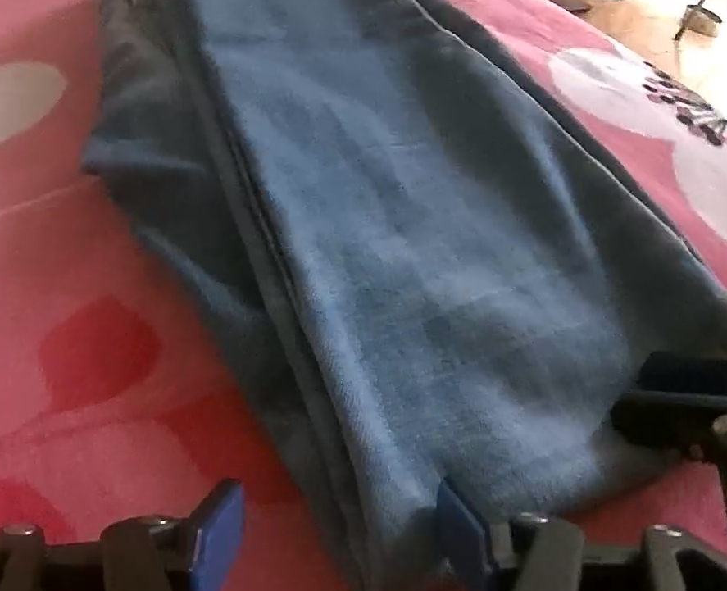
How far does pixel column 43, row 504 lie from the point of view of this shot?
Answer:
16.8 centimetres.
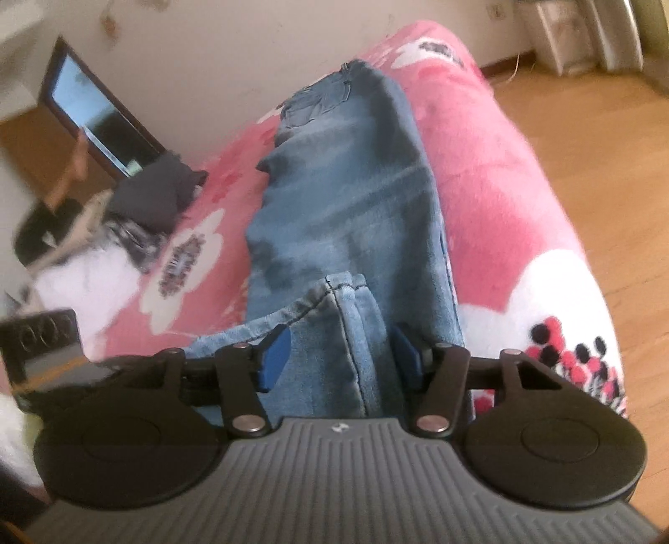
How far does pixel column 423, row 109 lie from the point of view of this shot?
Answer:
30.1 centimetres.
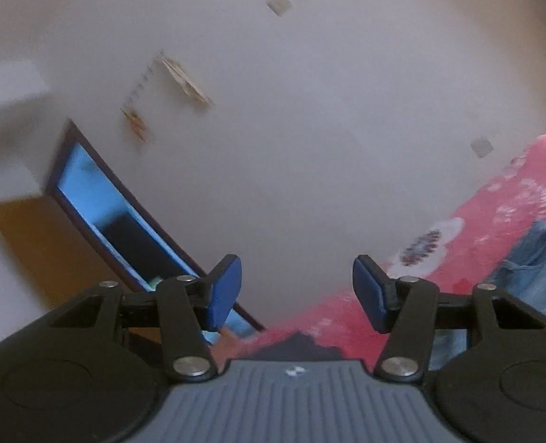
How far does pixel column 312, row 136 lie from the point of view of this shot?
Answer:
161.3 centimetres.
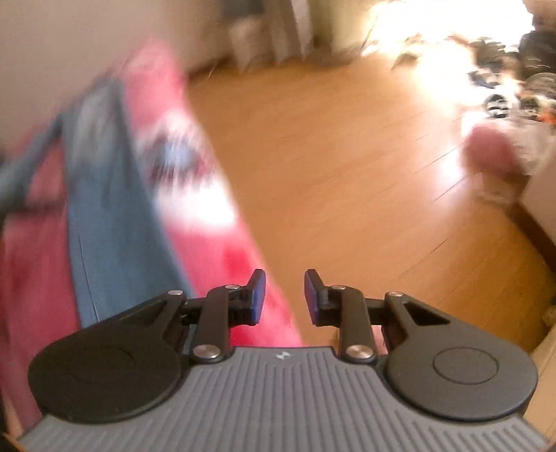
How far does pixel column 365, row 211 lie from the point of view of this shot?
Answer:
83.3 centimetres.
